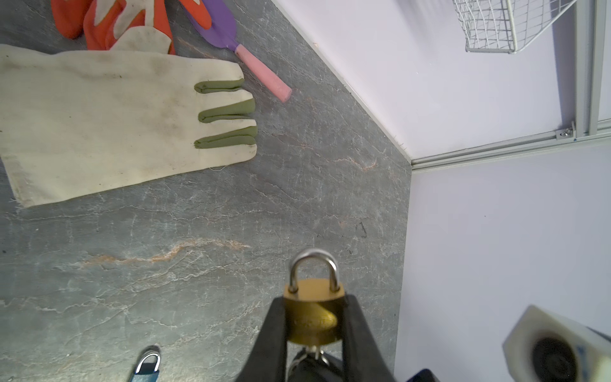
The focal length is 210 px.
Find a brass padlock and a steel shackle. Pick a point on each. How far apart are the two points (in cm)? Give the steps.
Brass padlock: pixel (312, 296), depth ≈ 8.5 cm
Steel shackle: pixel (329, 260), depth ≈ 8.2 cm
Offset in the image plane ≈ 1.6 cm
Depth offset = 8.5 - 8.2 = 0.3 cm
Distance = √(offset in the image plane² + depth offset²) = √(1.6² + 0.3²) = 1.6 cm
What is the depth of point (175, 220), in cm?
26.7
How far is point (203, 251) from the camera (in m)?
0.285
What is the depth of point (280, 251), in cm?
36.2
